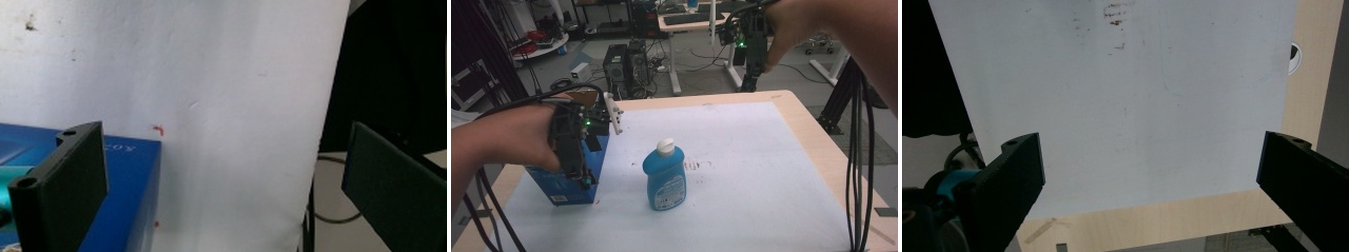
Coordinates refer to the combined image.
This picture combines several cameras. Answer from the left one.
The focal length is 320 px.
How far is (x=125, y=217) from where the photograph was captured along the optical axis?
0.534 feet

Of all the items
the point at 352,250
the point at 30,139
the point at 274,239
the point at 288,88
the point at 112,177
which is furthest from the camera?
the point at 352,250

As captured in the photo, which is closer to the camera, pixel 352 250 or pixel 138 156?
pixel 138 156

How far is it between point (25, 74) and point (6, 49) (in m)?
0.025

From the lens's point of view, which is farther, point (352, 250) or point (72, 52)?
point (352, 250)

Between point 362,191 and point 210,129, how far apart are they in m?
0.194

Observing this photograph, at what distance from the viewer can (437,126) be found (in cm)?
40.2

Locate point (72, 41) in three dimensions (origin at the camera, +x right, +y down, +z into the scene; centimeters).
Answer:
(-12.6, -7.1, 25.9)

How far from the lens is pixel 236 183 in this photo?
302 millimetres

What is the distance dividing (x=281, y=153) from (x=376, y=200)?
20.3 centimetres

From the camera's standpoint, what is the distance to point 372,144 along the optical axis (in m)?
0.098

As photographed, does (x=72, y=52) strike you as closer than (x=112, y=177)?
No

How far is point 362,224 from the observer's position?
1.113 meters

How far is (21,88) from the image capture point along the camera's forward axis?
265mm

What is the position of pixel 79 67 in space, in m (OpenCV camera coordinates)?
(-0.122, -0.050, 0.264)

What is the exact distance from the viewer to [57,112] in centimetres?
27.2

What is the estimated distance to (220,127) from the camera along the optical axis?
0.943ft

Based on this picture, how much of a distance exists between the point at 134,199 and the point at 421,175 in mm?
146

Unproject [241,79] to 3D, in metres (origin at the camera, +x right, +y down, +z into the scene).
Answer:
(0.014, -0.040, 0.277)

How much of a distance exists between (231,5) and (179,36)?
4.8cm

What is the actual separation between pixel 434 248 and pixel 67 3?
0.277m

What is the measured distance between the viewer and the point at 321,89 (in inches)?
11.22

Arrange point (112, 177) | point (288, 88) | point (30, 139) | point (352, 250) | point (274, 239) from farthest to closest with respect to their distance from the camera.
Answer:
point (352, 250) > point (274, 239) > point (288, 88) > point (30, 139) > point (112, 177)
